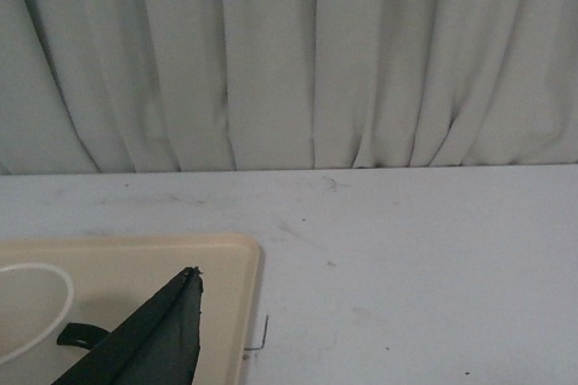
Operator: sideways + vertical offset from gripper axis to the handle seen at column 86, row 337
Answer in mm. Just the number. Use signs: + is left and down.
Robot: 170, 181
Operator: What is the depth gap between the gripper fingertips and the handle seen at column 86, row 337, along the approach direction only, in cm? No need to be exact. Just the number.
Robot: 13
